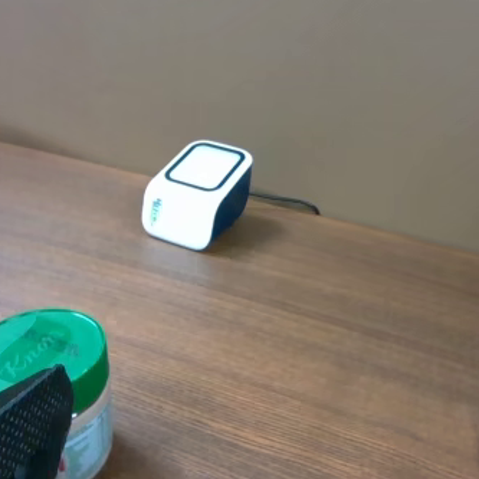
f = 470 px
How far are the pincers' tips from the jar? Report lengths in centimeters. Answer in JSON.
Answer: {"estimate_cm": 20.4}
